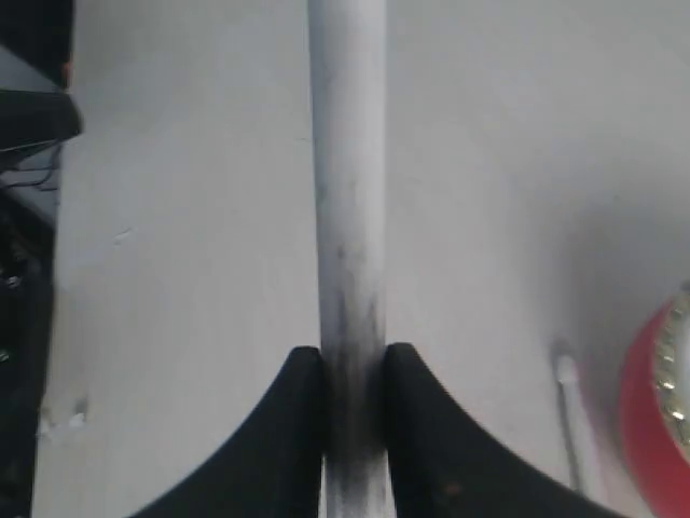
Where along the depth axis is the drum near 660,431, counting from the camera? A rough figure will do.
Depth: 0.23 m.
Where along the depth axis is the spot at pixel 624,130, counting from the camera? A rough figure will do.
Depth: 0.43 m.
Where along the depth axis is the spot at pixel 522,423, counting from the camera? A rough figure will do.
Depth: 0.32 m.
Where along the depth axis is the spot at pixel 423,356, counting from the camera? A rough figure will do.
Depth: 0.36 m.
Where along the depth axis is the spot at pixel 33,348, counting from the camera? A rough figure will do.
Depth: 0.43 m.
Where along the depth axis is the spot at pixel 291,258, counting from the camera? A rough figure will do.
Depth: 0.44 m.
